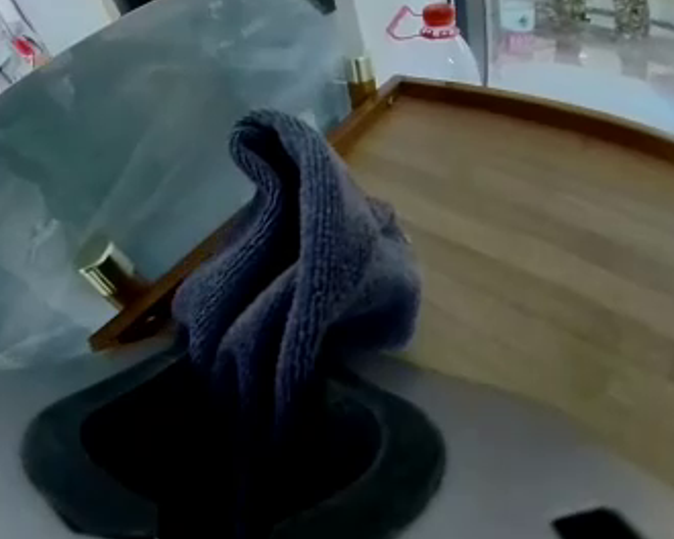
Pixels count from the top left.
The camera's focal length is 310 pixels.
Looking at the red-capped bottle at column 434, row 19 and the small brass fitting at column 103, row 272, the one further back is the red-capped bottle.
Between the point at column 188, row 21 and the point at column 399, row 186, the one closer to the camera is the point at column 188, row 21.
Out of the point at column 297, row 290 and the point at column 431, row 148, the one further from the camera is the point at column 431, row 148.
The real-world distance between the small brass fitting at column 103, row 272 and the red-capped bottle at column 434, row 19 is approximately 0.36 metres.
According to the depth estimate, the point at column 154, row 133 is 0.14 metres from the camera.
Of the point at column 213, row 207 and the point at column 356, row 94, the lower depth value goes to the point at column 213, row 207.
